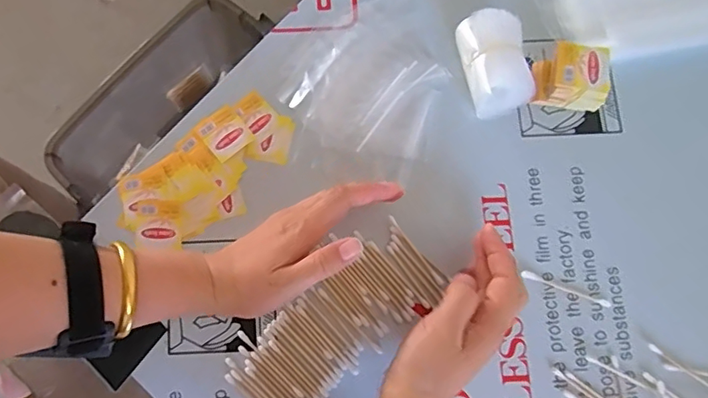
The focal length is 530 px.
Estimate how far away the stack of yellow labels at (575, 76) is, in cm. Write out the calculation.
Edge pixels: (531, 73), (610, 73)
Real size ≈ 6.8 cm
Size in the image = 610 - 531 = 79 px
Depth = focal length * real size / size in the image = 530 * 6.8 / 79 = 45.6 cm
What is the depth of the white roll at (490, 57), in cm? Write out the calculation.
Edge pixels: (481, 9), (509, 112)
Real size ≈ 9.2 cm
Size in the image = sqrt((509 - 481)^2 + (112 - 9)^2) = 107 px
Depth = focal length * real size / size in the image = 530 * 9.2 / 107 = 45.6 cm
